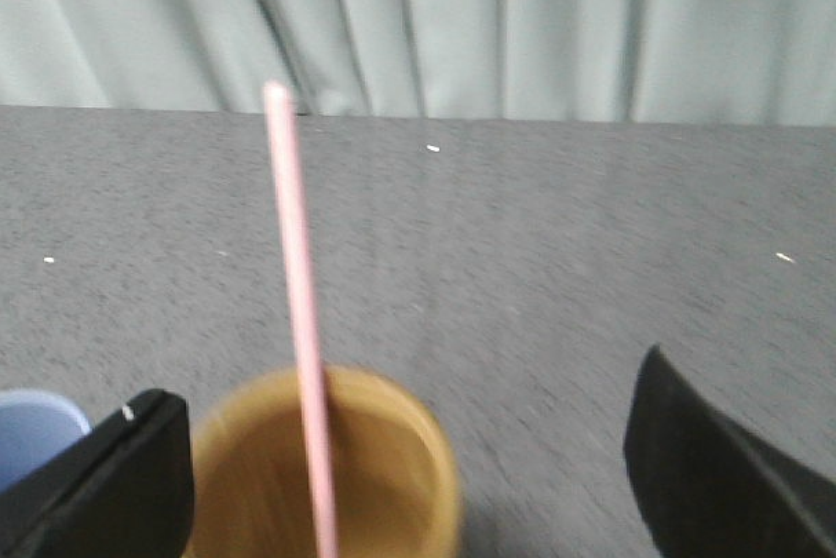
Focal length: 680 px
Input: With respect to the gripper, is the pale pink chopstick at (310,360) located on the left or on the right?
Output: Left
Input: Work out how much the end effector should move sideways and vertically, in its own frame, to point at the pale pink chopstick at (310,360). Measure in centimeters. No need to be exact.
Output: 2 cm to the left / 2 cm down
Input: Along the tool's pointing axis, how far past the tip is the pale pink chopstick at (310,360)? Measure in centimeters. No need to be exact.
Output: 6 cm
